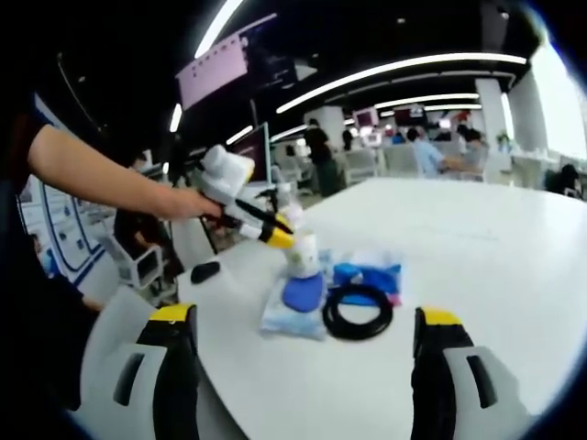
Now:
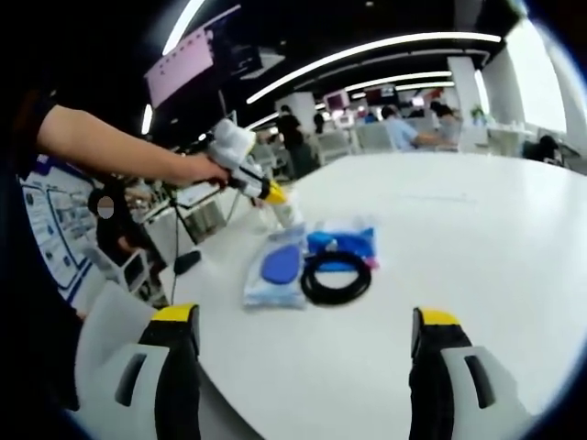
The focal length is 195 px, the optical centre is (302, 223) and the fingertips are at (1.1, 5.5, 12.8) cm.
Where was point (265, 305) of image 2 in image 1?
[283, 332]
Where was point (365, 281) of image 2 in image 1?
[386, 319]
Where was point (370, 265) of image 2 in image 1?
[392, 302]
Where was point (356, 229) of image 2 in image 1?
[383, 264]
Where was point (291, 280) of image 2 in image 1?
[312, 310]
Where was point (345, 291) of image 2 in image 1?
[365, 328]
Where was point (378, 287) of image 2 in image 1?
[399, 326]
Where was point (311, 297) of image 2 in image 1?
[332, 330]
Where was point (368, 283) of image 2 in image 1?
[389, 321]
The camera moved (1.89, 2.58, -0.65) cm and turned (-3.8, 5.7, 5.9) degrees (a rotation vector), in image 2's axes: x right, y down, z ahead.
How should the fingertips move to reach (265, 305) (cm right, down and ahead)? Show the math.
Match in image 1: (283, 332)
Lens distortion: too large to triangulate
Depth by eye: about 28.7 cm
Right of the camera: about -6.0 cm
Down from the camera: about 13.2 cm
Offset = (right, down, depth) - fingertips = (-6.0, 13.2, 28.7) - (1.1, 5.5, 12.8) = (-7.1, 7.7, 15.9) cm
If I closed now, would that point be between the fingertips? no
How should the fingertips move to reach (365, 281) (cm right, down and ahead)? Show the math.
Match in image 1: (386, 319)
Lens distortion: too large to triangulate
Depth by eye: about 25.9 cm
Right of the camera: about 9.0 cm
Down from the camera: about 8.4 cm
Offset = (right, down, depth) - fingertips = (9.0, 8.4, 25.9) - (1.1, 5.5, 12.8) = (7.9, 2.9, 13.1) cm
If I closed now, would that point be between the fingertips? no
